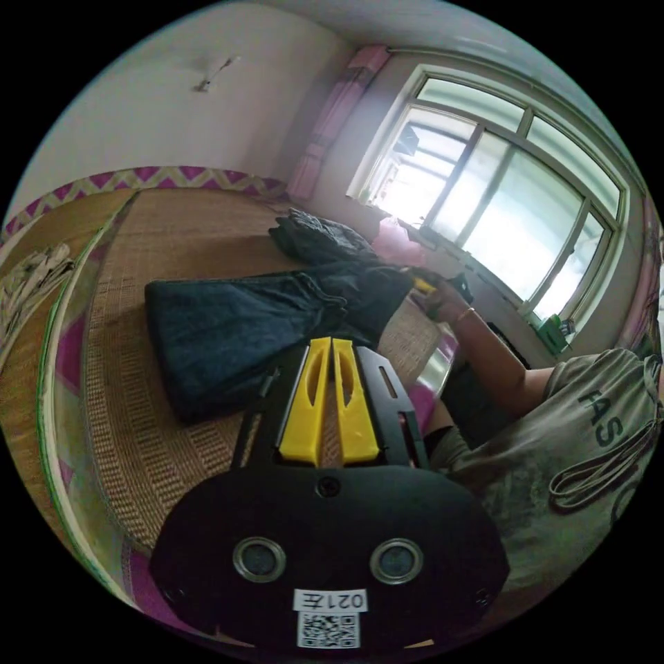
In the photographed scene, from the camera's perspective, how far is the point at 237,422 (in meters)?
0.23

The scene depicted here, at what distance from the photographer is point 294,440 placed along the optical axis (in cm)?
6.5

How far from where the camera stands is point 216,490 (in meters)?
0.04

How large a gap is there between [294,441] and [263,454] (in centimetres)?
1.2

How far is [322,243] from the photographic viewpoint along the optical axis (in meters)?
0.65

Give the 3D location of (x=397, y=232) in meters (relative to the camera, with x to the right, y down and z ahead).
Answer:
(0.379, -0.658, 1.090)

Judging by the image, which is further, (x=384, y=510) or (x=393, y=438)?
(x=393, y=438)

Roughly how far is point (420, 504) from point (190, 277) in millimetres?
540

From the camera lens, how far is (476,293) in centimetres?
127.6

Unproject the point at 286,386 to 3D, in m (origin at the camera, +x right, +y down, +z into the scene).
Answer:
(-0.023, 0.021, 0.085)

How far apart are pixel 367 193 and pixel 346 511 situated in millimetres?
2082

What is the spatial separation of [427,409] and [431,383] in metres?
0.09

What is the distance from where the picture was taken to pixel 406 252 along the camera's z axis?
1120 millimetres

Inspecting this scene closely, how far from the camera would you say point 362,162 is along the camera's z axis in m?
1.36

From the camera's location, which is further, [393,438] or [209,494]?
[393,438]

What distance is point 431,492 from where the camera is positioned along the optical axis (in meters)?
0.04

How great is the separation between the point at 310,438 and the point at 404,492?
0.04 meters

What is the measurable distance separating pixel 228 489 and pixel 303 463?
0.03m

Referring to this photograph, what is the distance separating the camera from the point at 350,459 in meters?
0.06

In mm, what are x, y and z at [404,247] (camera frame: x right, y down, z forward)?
(427, -568, 1109)
